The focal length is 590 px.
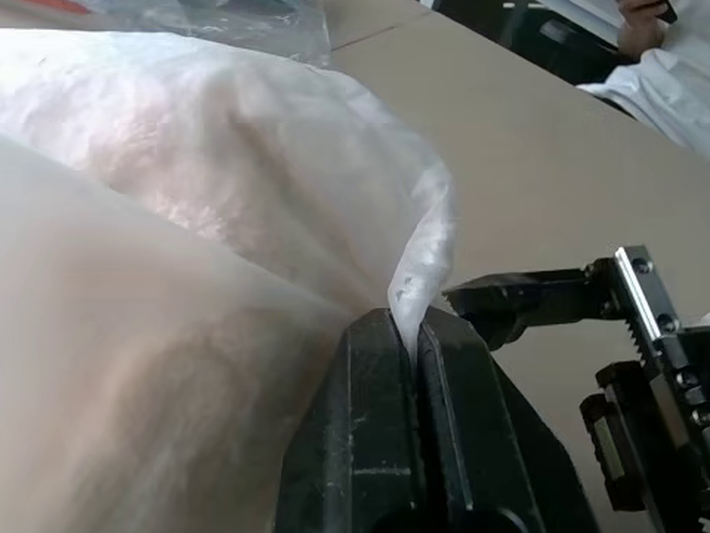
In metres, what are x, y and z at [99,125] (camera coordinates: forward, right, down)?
(0.100, -0.044, -0.024)

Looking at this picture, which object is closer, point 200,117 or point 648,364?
point 200,117

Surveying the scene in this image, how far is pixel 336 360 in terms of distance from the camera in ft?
0.243

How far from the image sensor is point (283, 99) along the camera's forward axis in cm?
10.9

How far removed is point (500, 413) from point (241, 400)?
3.3 cm

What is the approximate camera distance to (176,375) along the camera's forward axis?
0.074 metres

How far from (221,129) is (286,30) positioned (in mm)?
312

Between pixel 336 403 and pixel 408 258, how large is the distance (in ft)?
0.094

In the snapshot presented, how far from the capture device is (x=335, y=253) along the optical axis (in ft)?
0.329

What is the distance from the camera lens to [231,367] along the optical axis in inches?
3.05

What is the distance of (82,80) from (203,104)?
2.6 cm

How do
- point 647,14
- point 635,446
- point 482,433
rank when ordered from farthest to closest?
point 647,14
point 635,446
point 482,433

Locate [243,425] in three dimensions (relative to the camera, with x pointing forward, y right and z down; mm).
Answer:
(75, -15, 21)

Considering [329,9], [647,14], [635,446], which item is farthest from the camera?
[647,14]

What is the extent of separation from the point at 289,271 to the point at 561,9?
4.552 ft

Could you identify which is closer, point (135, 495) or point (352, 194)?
point (135, 495)

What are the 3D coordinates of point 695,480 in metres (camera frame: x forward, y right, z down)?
(0.132, 0.079, 0.049)

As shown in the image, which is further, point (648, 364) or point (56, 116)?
point (648, 364)

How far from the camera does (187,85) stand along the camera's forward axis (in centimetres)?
10.4

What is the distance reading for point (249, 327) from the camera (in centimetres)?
8.2

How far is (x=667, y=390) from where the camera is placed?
143 mm

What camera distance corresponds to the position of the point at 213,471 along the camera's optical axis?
7.2cm

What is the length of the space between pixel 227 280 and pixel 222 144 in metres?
0.027
